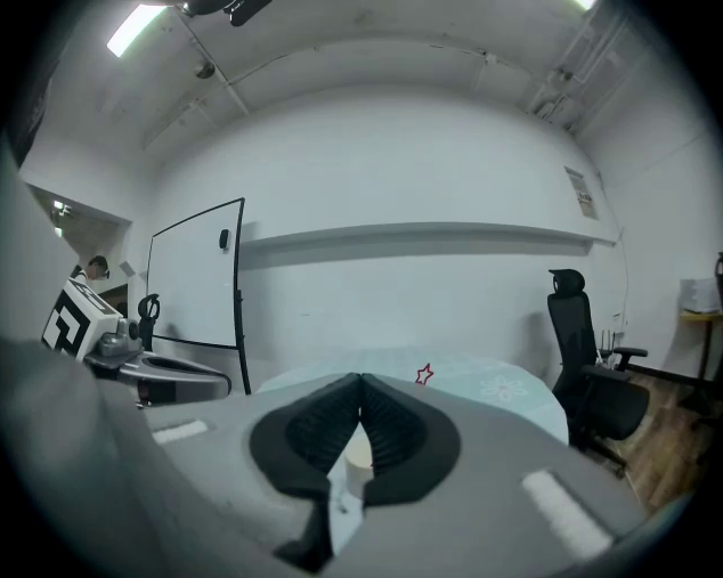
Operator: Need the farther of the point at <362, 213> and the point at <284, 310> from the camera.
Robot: point at <284, 310>
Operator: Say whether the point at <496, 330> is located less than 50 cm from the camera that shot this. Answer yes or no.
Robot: No.
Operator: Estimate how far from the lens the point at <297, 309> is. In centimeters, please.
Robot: 111.7
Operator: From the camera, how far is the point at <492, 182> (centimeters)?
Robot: 92.4
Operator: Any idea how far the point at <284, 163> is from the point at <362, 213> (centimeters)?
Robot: 75.6
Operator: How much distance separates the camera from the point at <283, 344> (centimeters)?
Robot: 110.8
